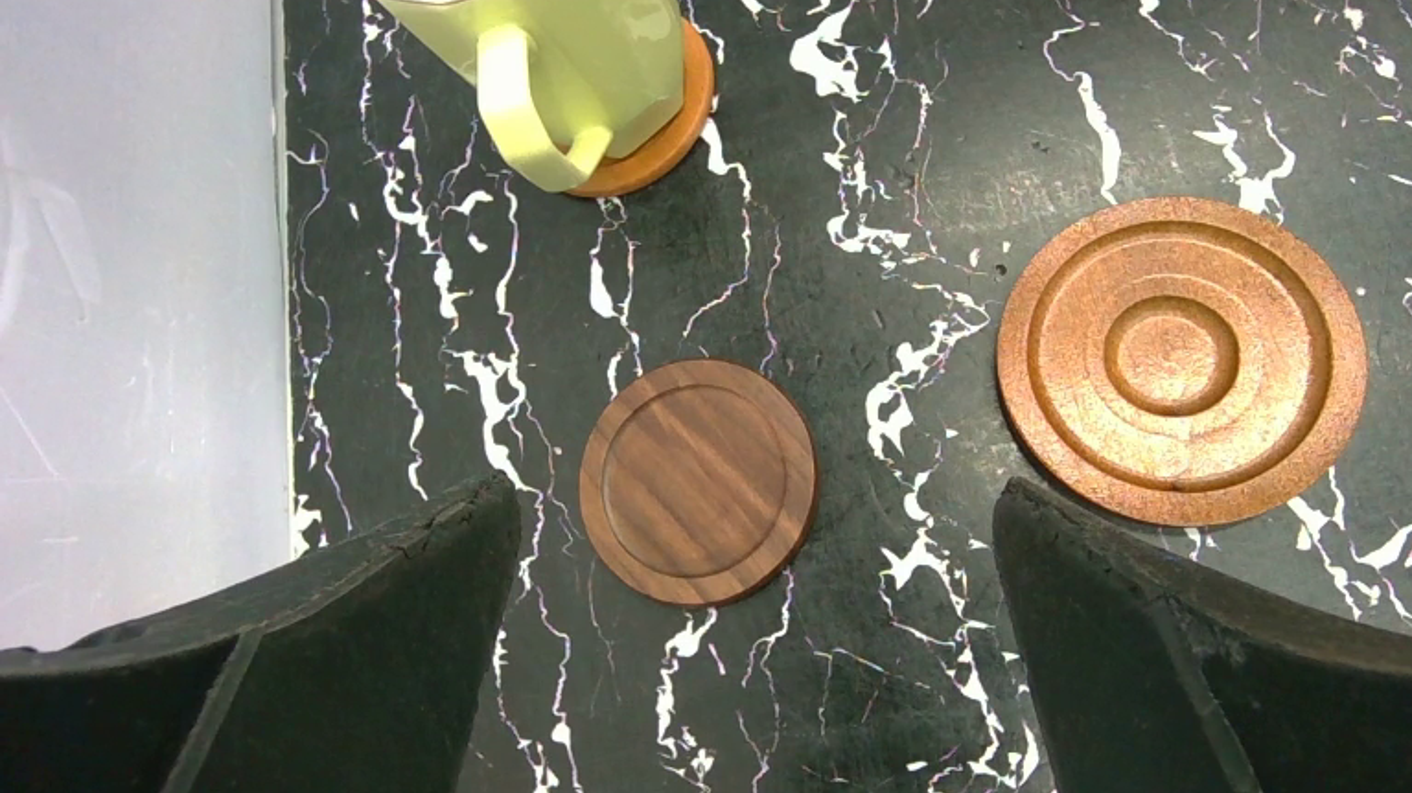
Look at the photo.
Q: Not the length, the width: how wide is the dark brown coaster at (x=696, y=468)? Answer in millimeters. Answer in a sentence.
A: The real-world width of the dark brown coaster at (x=696, y=468) is close to 88 mm.
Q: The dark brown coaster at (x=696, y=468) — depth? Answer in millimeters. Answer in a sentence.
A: From the look of it, the dark brown coaster at (x=696, y=468) is 287 mm from the camera.
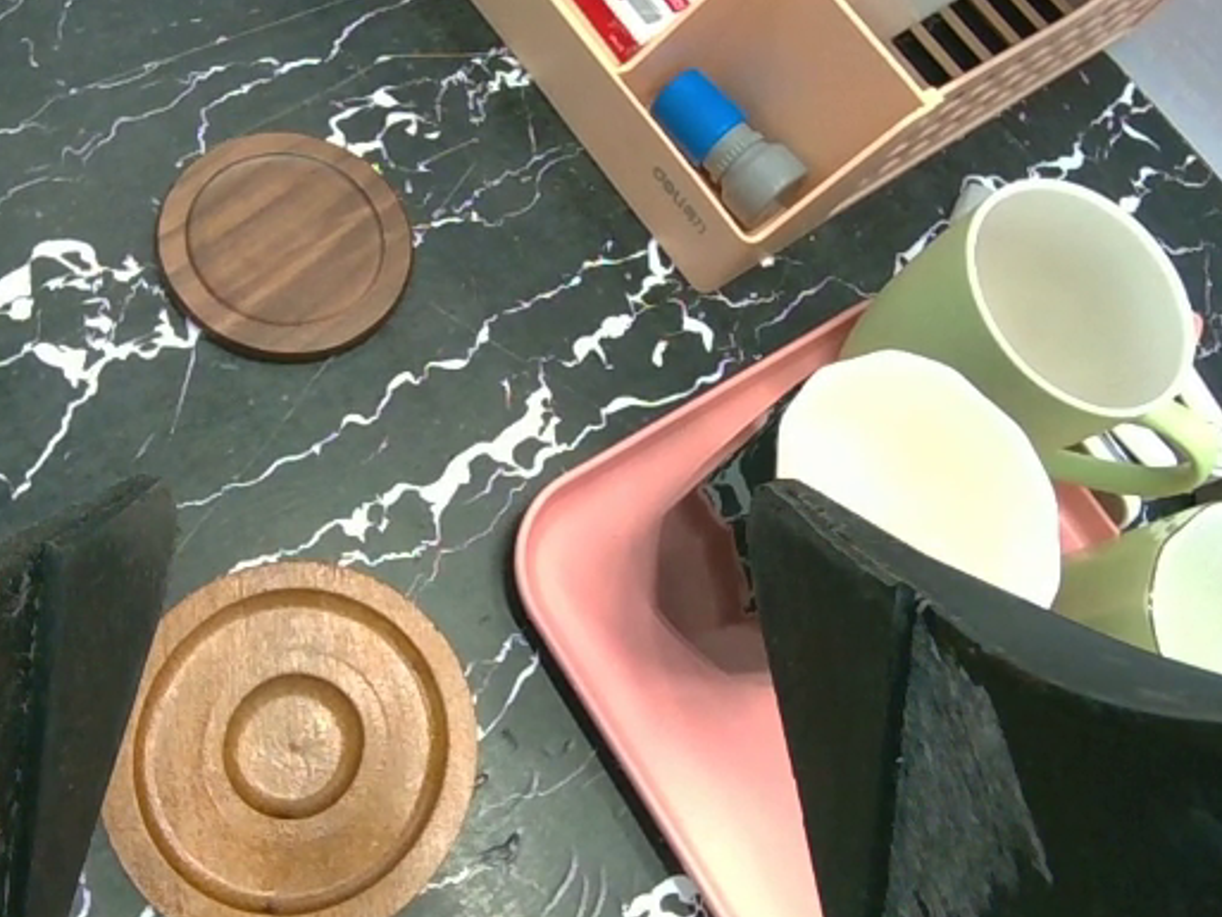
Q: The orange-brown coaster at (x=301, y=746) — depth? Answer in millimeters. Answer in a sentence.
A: From the look of it, the orange-brown coaster at (x=301, y=746) is 306 mm from the camera.
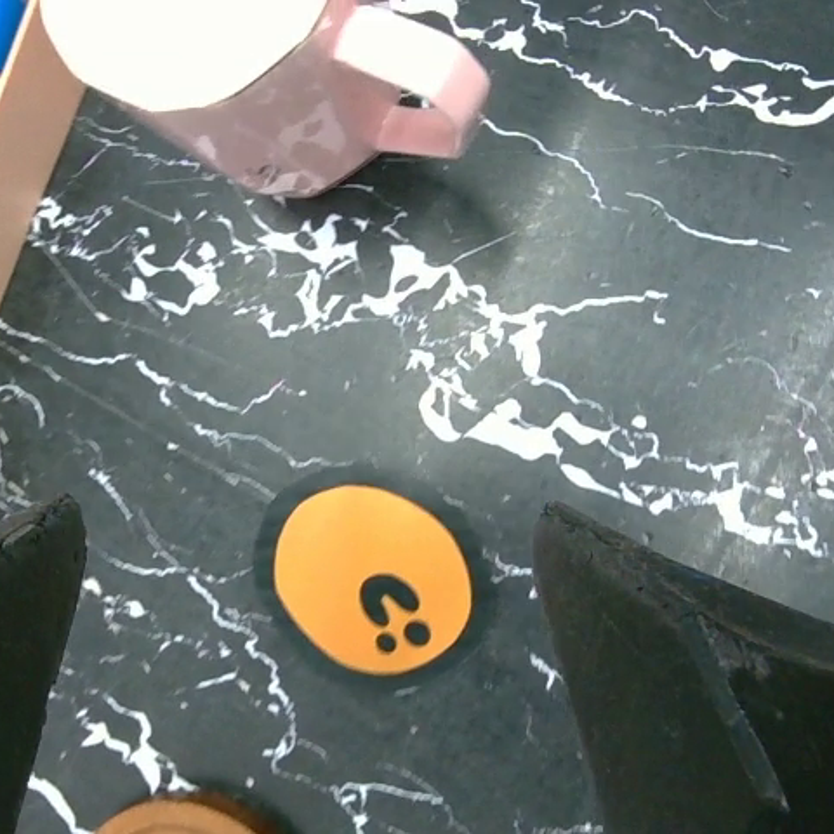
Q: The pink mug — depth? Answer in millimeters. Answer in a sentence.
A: From the look of it, the pink mug is 199 mm from the camera.
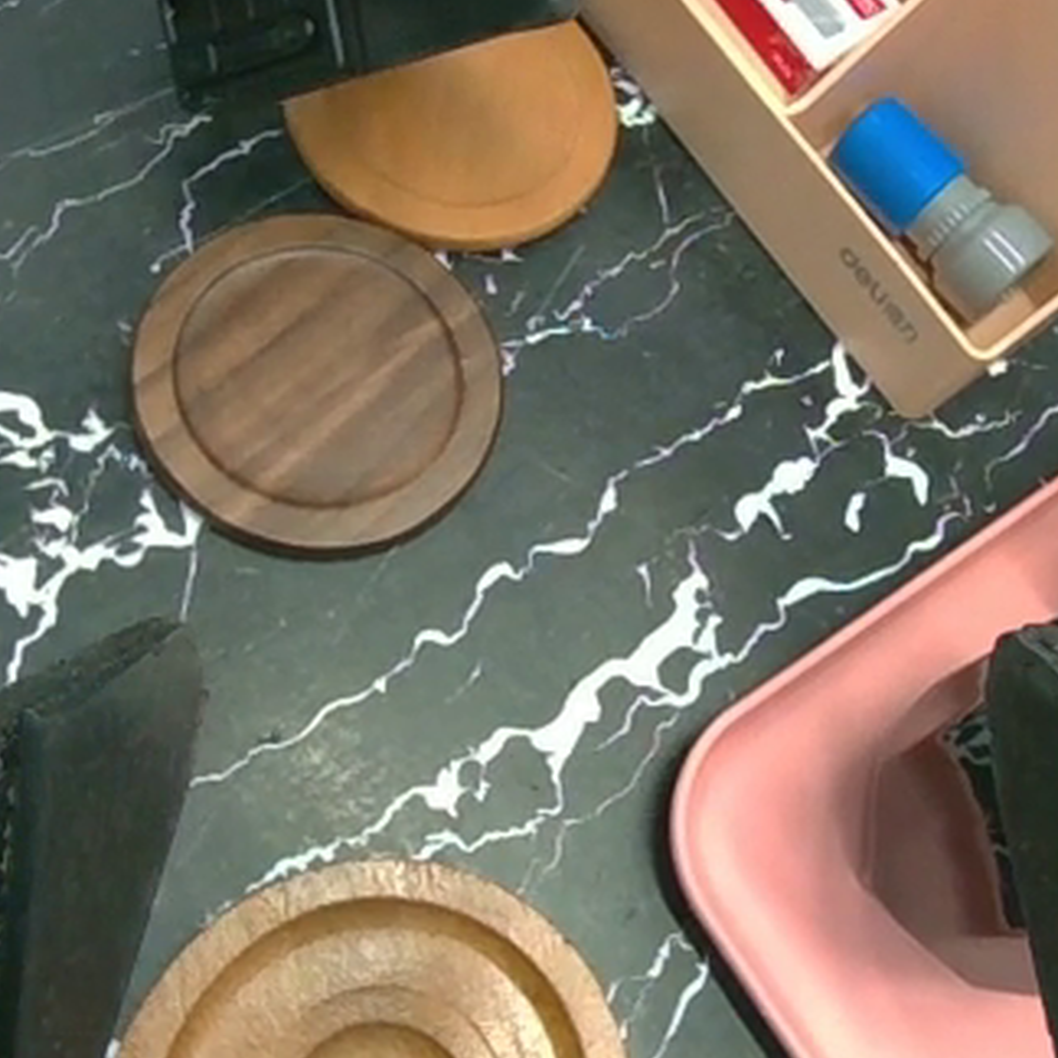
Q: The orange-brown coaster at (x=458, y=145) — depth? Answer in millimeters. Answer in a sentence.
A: From the look of it, the orange-brown coaster at (x=458, y=145) is 379 mm from the camera.
